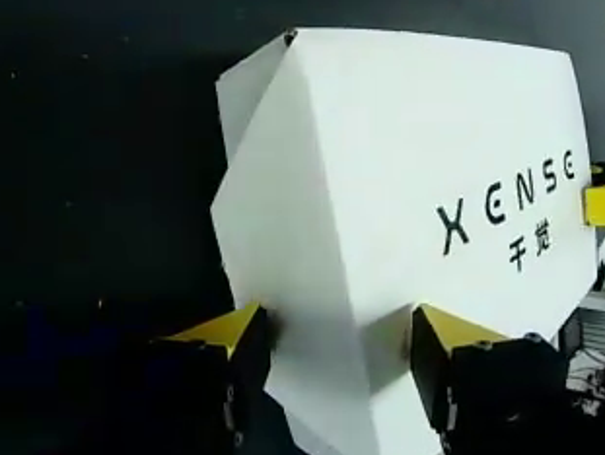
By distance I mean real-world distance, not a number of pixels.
Pixel (547, 207) and pixel (306, 55) are thirteen centimetres apart.
Pixel (306, 55) sits eight centimetres from the camera.
Pixel (306, 413) appears at a camera distance of twelve centimetres.
Pixel (53, 240) lies at roughly ten centimetres from the camera.
Looking at pixel (477, 335) and pixel (578, 312), the one further back is pixel (578, 312).
In this image, the depth of pixel (479, 255) is roughly thirteen centimetres.
Between pixel (306, 413) and pixel (479, 255), the distance is eight centimetres.
